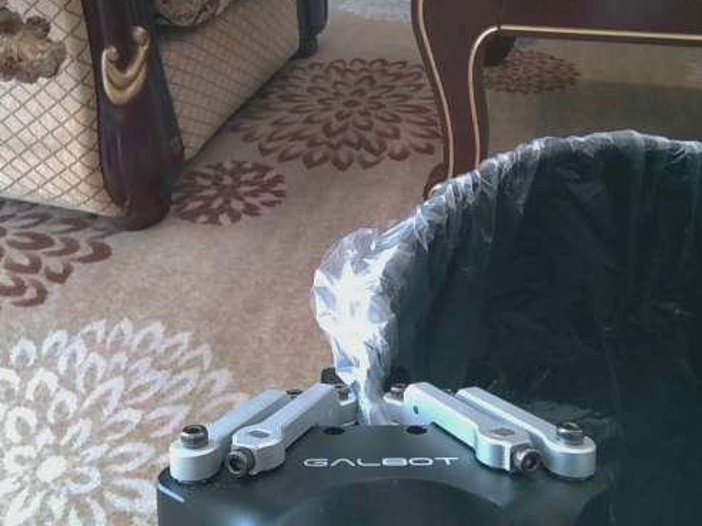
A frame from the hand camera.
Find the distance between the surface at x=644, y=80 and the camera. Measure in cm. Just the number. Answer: 137.6
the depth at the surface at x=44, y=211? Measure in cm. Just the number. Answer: 100.6
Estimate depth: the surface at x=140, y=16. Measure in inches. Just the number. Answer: 32.1
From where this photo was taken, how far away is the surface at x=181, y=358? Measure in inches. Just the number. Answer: 29.1
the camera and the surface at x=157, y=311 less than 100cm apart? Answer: yes
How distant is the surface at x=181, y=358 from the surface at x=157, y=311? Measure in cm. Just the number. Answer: 10.6
